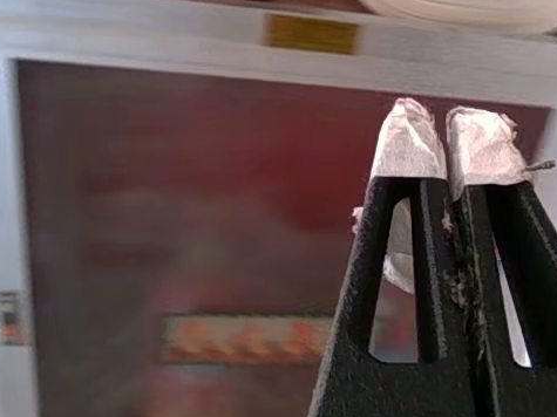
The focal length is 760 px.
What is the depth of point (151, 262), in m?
0.85
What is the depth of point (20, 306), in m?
0.86
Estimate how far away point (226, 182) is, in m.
0.81
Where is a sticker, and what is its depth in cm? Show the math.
Location: (294, 32)
Opposite edges: (265, 29), (357, 38)
Size in the image = √((357 - 265)² + (38 - 29)²) = 92 px
True size ≈ 8.8 cm
Distance = focal length · true size / size in the image = 760 · 8.8 / 92 = 72.7 cm
